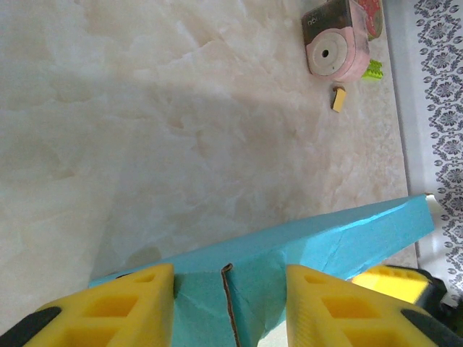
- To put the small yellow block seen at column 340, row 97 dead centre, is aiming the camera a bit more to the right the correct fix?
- Yes
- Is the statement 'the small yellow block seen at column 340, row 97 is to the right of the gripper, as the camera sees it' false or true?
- True
